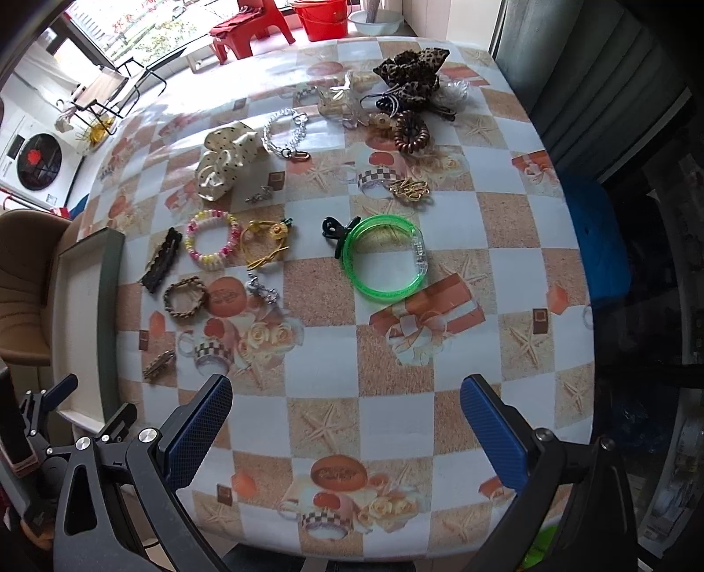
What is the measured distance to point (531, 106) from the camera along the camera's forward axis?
0.285m

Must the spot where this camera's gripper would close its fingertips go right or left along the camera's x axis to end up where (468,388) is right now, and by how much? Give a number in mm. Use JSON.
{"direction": "right", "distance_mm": 50}

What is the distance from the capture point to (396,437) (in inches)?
8.44

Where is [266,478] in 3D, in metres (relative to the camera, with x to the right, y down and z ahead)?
(-0.078, 0.177, 0.218)

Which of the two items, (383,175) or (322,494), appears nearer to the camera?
(322,494)

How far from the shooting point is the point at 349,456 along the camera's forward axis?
216mm

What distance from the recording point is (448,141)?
0.253 meters

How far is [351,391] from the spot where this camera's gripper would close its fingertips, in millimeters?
106

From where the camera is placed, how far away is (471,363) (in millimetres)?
217

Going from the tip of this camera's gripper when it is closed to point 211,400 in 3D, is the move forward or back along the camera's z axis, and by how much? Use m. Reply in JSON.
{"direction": "back", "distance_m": 0.037}

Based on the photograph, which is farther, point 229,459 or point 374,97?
point 374,97

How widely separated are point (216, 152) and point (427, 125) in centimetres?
24.8

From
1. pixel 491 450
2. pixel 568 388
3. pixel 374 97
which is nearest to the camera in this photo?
pixel 491 450

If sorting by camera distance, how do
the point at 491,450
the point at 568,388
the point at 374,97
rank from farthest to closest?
the point at 374,97 → the point at 568,388 → the point at 491,450

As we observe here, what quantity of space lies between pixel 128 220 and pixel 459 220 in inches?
17.40

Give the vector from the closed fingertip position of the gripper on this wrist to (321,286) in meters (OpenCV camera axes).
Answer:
(-0.022, -0.049, 0.115)

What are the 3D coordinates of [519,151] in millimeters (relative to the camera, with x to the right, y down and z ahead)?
(212, -182, 241)

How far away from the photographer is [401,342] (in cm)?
22.8

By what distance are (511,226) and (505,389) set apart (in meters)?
0.160

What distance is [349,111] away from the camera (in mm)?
274

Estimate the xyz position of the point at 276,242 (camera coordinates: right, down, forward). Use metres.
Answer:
(-0.067, -0.057, 0.256)

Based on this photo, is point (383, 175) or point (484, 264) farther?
point (383, 175)

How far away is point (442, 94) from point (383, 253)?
231mm

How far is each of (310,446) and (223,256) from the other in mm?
206

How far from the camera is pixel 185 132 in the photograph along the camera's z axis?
30.6 cm

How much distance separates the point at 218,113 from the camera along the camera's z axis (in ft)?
0.987

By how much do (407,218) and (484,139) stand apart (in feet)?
0.511
